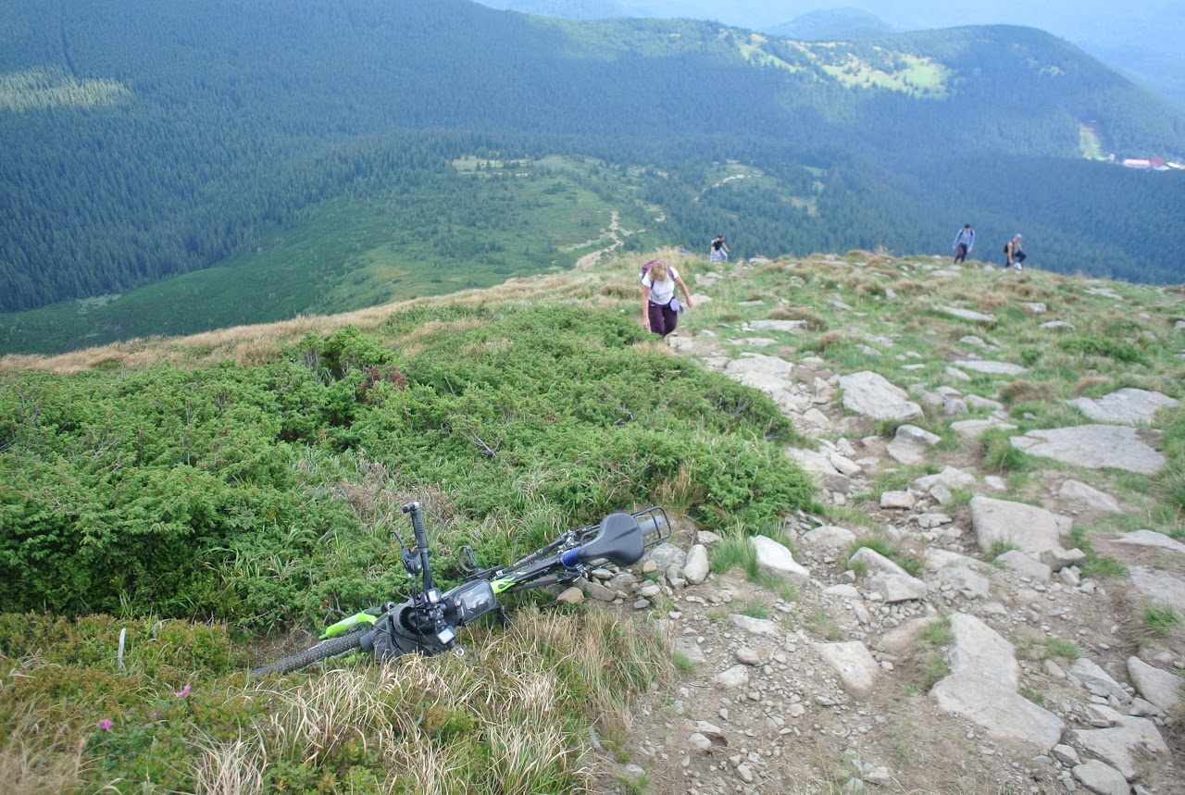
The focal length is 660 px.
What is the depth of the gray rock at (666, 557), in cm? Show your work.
Edges: (645, 556), (686, 556)
True size ≈ 33.2 cm
Apparent size = 686 - 645 = 41 px
Depth = focal length × true size / apparent size = 660 × 33.2 / 41 = 534.4 cm
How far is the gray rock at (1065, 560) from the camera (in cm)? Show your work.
Edges: (1039, 557), (1085, 557)
True size ≈ 36.8 cm
Apparent size = 1085 - 1039 = 46 px
Depth = focal length × true size / apparent size = 660 × 36.8 / 46 = 528.0 cm
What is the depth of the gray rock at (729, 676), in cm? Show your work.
Edges: (716, 684), (748, 670)
True size ≈ 22.0 cm
Apparent size = √((748 - 716)² + (684 - 670)²) = 35 px
Depth = focal length × true size / apparent size = 660 × 22.0 / 35 = 414.9 cm
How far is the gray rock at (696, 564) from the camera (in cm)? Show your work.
Edges: (702, 544), (692, 584)
True size ≈ 32.4 cm
Apparent size = √((702 - 692)² + (584 - 544)²) = 41 px
Depth = focal length × true size / apparent size = 660 × 32.4 / 41 = 521.6 cm
